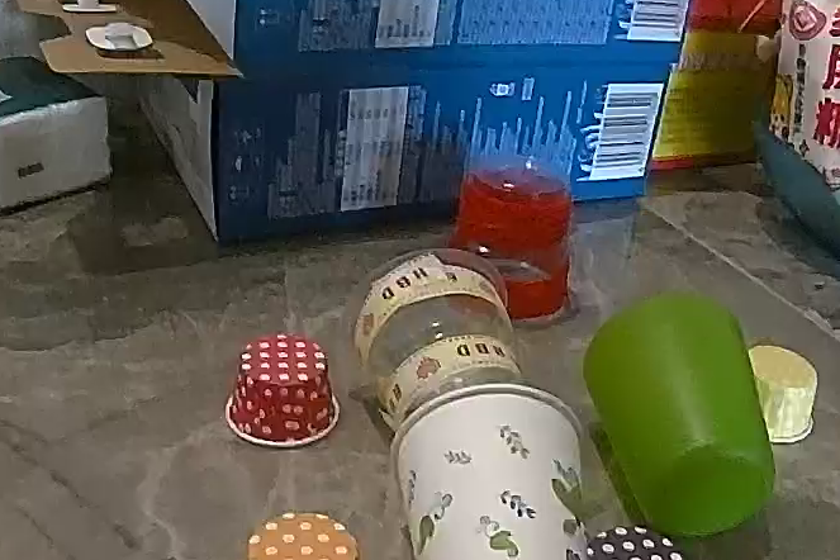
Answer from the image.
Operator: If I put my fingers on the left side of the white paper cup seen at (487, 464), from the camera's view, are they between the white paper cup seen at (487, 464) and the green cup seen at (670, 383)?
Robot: No
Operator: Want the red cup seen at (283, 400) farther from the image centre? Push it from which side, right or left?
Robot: Right
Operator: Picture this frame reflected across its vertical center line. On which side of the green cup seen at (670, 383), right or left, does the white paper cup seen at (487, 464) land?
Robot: Right
